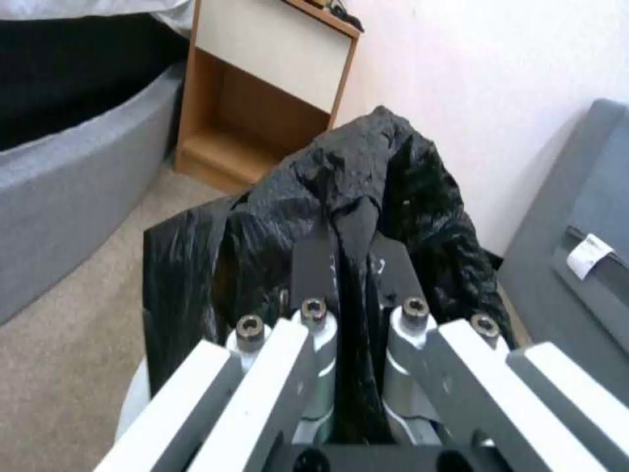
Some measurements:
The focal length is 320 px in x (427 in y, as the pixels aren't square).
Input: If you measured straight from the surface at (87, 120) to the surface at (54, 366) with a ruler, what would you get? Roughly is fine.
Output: 13 inches
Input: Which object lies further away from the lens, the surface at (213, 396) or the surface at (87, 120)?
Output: The surface at (87, 120)
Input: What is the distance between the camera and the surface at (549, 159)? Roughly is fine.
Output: 46 inches
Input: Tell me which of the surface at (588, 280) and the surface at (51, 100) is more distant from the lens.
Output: The surface at (588, 280)
